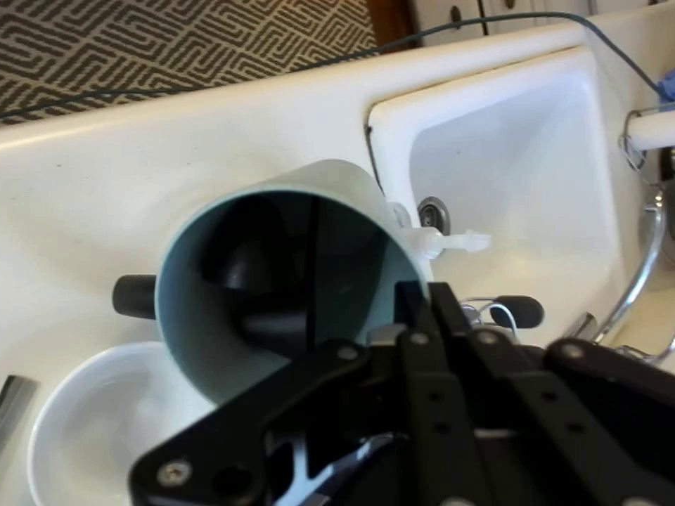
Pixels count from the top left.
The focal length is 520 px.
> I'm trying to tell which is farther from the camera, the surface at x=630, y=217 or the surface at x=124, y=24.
the surface at x=124, y=24
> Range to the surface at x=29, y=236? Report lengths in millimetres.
approx. 341 mm
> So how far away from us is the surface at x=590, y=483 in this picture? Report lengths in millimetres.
approx. 74 mm
